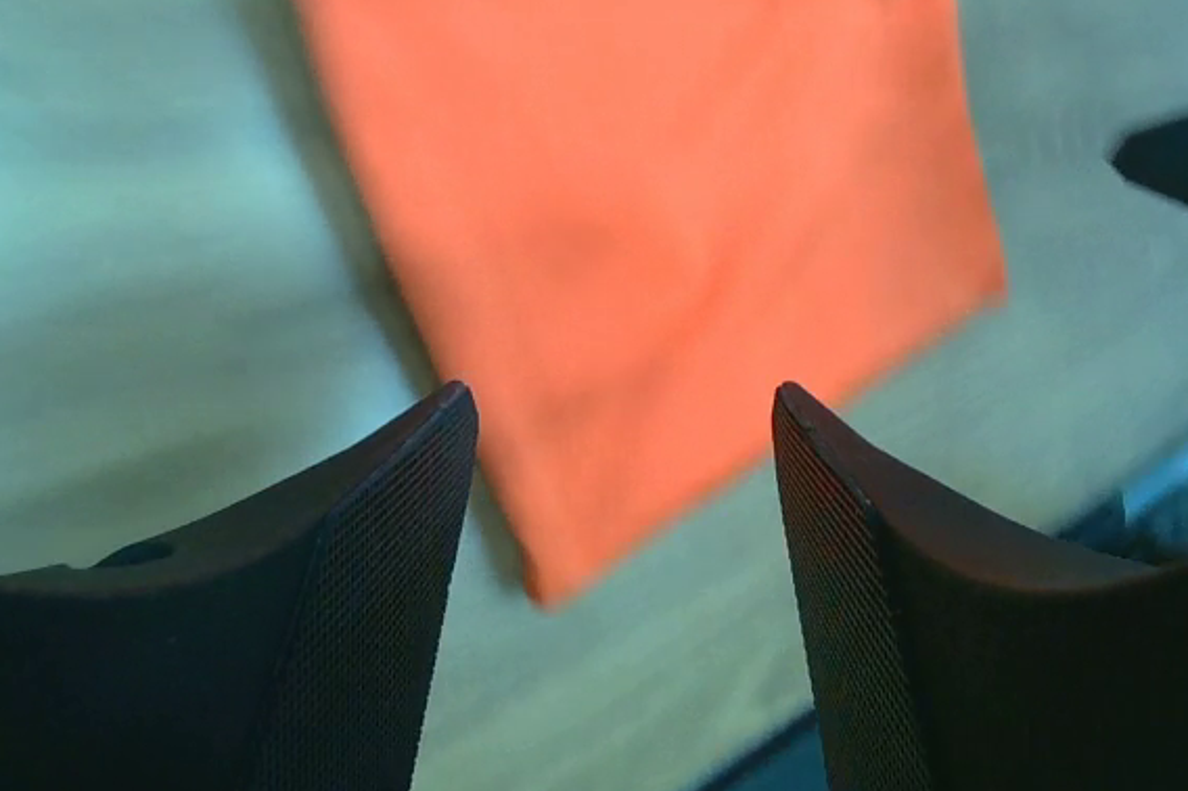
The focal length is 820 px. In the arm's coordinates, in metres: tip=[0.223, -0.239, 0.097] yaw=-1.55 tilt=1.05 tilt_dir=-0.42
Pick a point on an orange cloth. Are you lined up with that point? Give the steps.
Orange cloth: pixel (645, 91)
Going straight down, the gripper lands at: (452, 380)
Error right in the image ≈ 0.066 m
Error up in the image ≈ 0.087 m
Image right, in the arm's axes = (cos(yaw), sin(yaw)) = (cos(-1.55), sin(-1.55)) = (0.021, -1.000)
Image up, in the arm's axes = (-sin(yaw), cos(yaw)) = (1.000, 0.021)
Move = error right * image right + error up * image up = 0.066 * (0.021, -1.000) + 0.087 * (1.000, 0.021) = (0.088, -0.064) m
New position = tip + move = (0.223, -0.239) + (0.088, -0.064) = (0.311, -0.303) m
Length of the move = sqrt(0.088^2 + (-0.064)^2) = 0.109 m
Lined up (within 0.02 m)? 0.109 >= 0.02, so no
